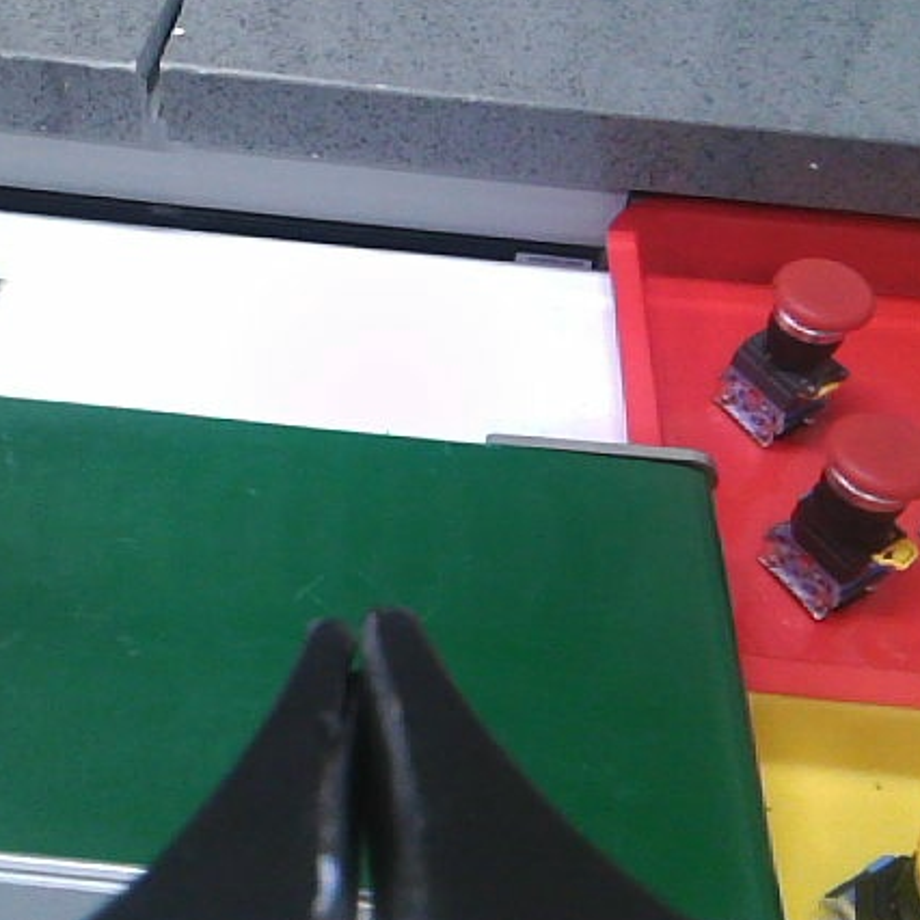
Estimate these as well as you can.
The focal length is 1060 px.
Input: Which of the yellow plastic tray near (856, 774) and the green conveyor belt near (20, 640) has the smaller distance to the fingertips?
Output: green conveyor belt
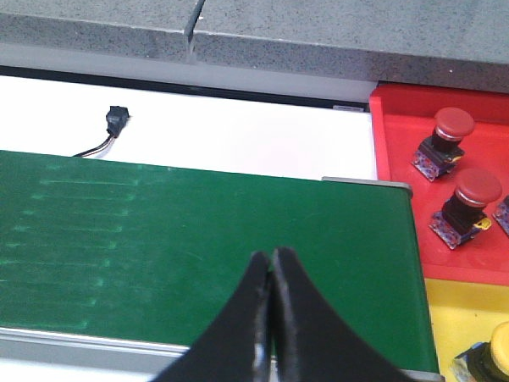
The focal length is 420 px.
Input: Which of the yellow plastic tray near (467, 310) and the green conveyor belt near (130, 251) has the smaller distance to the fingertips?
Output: green conveyor belt
